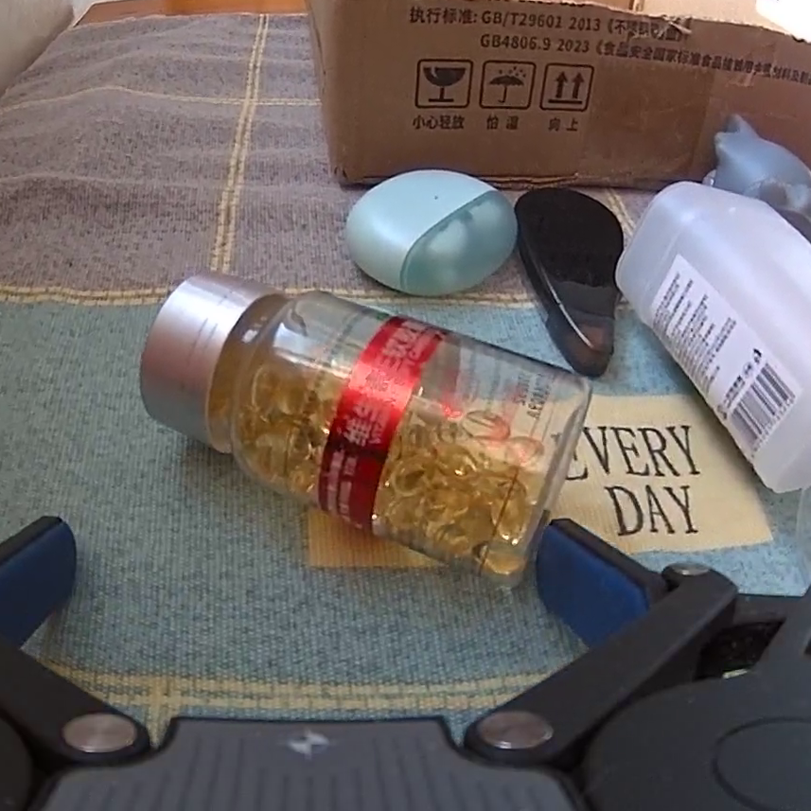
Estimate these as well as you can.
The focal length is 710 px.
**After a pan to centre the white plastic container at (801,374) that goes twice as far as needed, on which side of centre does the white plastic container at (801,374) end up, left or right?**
left

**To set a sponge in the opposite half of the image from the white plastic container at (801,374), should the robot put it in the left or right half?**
left

